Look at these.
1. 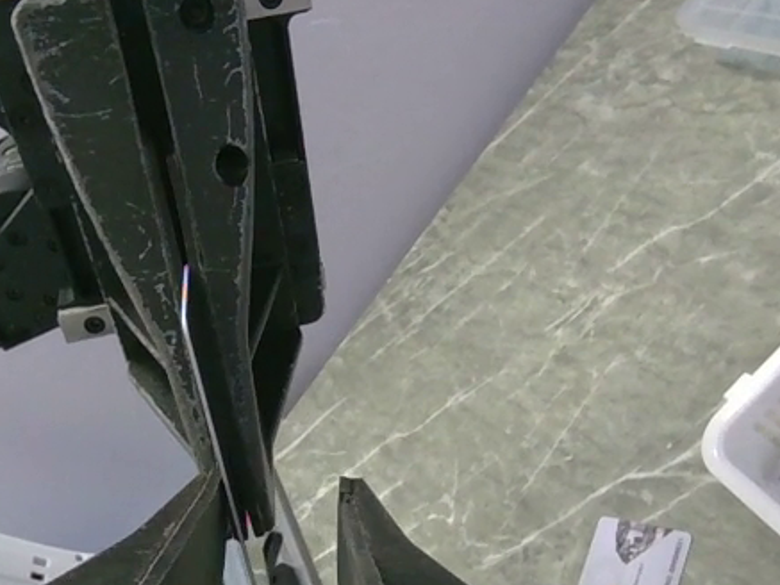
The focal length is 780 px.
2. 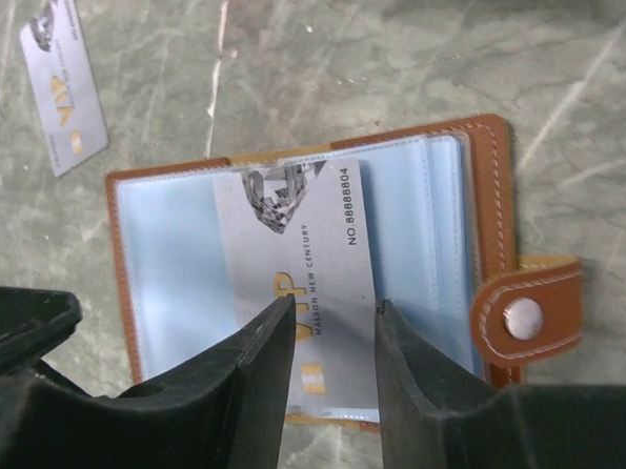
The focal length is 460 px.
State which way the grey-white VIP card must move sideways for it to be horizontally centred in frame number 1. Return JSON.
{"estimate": "left"}
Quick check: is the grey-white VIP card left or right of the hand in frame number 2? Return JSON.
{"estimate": "left"}
